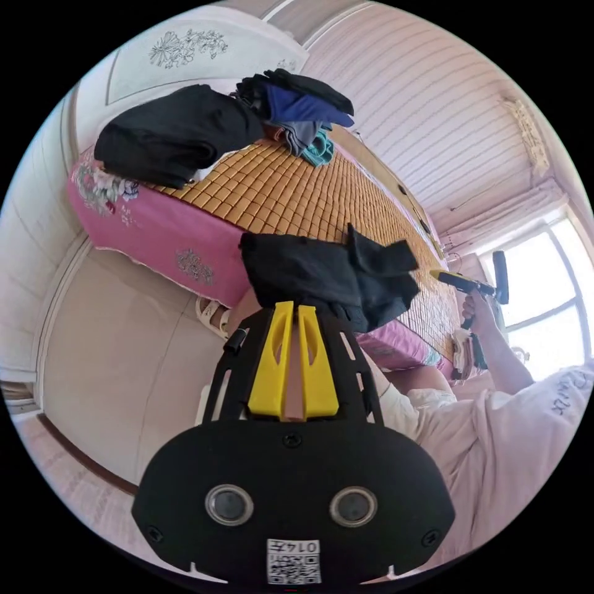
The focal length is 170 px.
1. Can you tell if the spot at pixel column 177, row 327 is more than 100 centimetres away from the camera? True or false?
false
